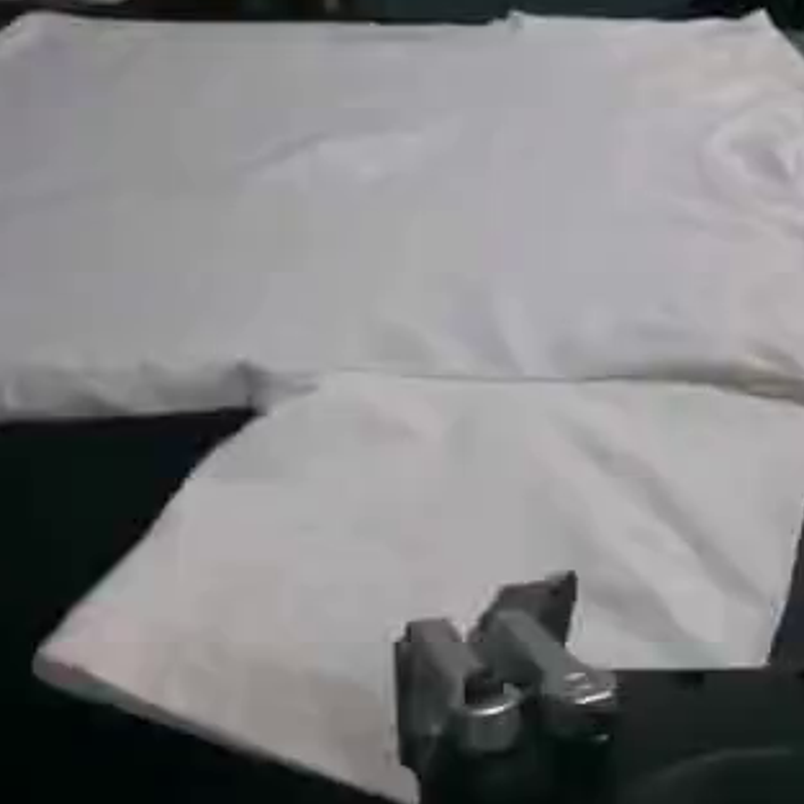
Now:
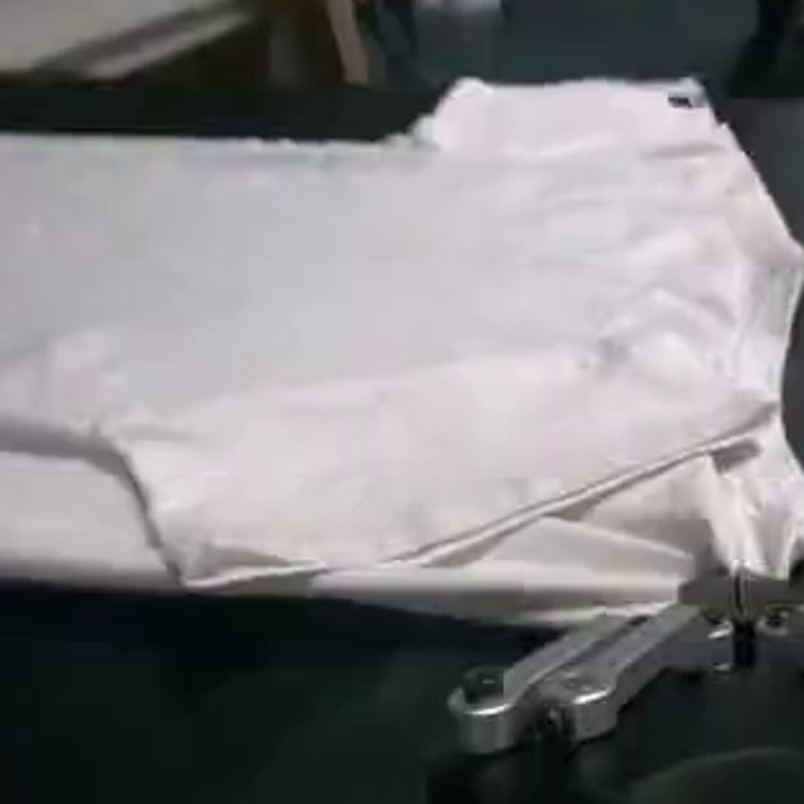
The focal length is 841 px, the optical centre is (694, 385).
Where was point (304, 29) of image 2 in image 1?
out of view
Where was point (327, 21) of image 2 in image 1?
out of view
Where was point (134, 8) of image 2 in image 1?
out of view
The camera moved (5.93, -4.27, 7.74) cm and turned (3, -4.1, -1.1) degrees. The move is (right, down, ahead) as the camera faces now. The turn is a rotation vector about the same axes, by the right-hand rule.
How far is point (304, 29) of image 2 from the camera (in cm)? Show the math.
Match in image 1: out of view, so can't triangulate
Depth ≈ 119.5 cm
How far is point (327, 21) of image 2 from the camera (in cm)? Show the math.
Match in image 1: out of view, so can't triangulate
Depth ≈ 109.8 cm
